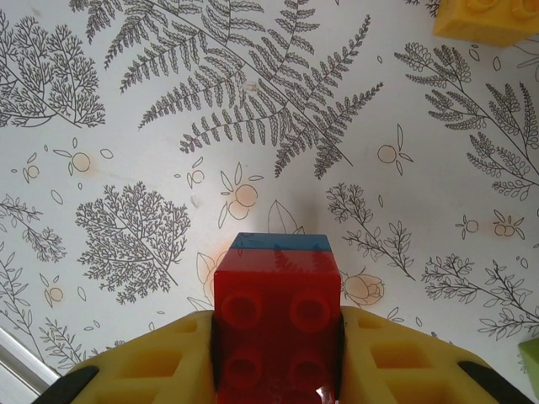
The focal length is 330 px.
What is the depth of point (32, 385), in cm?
18.1
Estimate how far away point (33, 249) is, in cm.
16.7
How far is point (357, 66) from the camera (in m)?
0.142
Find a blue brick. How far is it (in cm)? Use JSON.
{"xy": [246, 240], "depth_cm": 11.3}
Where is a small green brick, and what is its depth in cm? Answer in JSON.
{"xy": [525, 348], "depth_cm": 15.6}
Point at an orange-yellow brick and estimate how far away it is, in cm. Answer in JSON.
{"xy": [498, 23], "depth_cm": 12.0}
